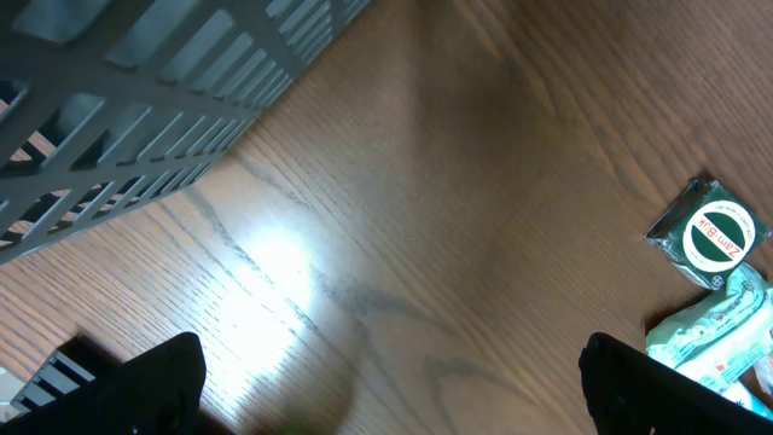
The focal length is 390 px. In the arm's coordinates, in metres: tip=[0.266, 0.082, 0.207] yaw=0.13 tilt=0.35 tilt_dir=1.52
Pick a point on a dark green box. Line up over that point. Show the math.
Dark green box: pixel (707, 231)
Going straight down, the gripper lands at: (369, 229)
Offset right in the image ≈ 0.256 m
Offset up in the image ≈ 0.004 m
Image right, in the arm's axes = (cos(yaw), sin(yaw)) = (cos(0.13), sin(0.13)) = (0.992, 0.130)
Image up, in the arm's axes = (-sin(yaw), cos(yaw)) = (-0.130, 0.992)
Move = offset right × image right + offset up × image up = 0.256 × (0.992, 0.130) + 0.004 × (-0.130, 0.992) = (0.253, 0.037) m
Goal = tip + move = (0.266, 0.082) + (0.253, 0.037) = (0.519, 0.119) m
Length of the move = √(0.253² + 0.037²) = 0.256 m
Already lined up (within 0.02 m)? 0.256 ≥ 0.02, so no
